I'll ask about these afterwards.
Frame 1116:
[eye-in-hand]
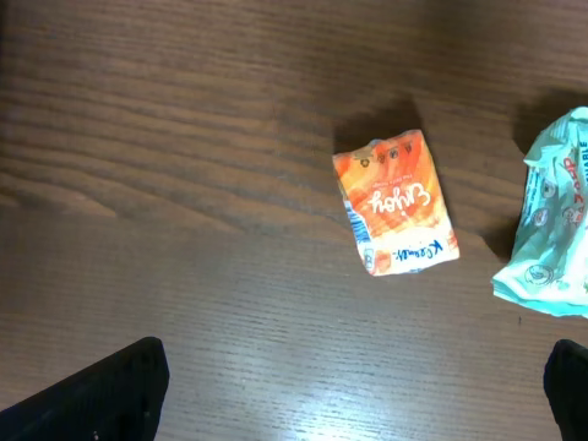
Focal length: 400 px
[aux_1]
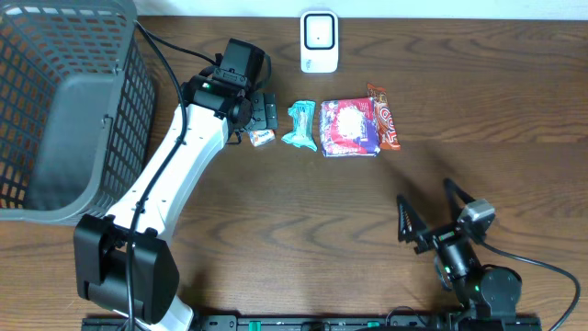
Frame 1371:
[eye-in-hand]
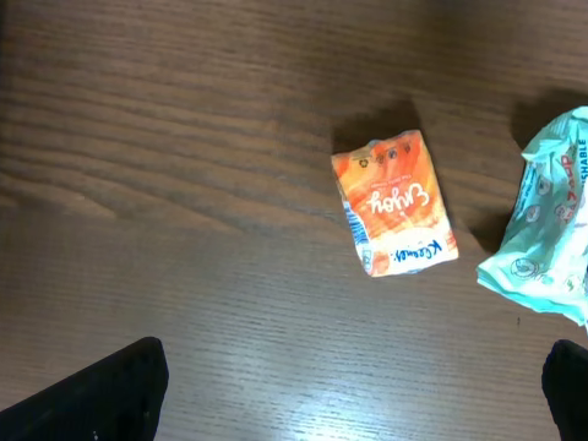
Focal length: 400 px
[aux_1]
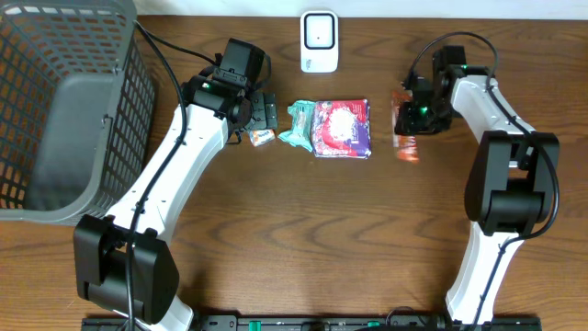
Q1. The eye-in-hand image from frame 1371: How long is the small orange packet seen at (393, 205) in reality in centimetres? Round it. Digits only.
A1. 7

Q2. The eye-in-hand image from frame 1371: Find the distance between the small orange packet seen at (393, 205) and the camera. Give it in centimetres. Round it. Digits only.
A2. 21

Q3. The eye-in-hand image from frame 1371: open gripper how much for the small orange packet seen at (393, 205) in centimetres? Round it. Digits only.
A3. 5

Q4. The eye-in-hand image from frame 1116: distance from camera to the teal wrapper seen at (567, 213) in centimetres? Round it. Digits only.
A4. 21

